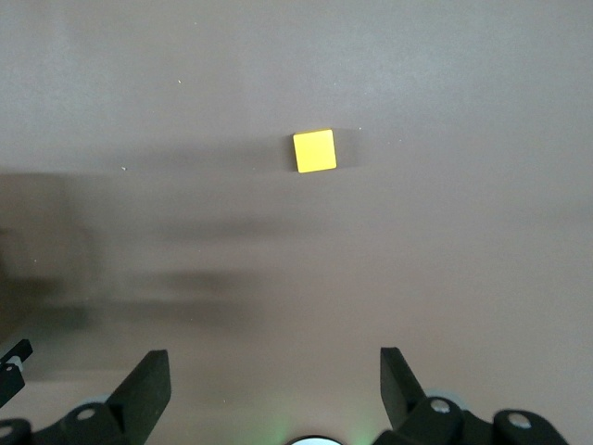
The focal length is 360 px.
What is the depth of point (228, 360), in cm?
61.8
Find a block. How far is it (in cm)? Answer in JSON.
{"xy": [313, 146], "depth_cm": 46.0}
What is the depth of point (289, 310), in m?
0.582
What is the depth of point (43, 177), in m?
0.535
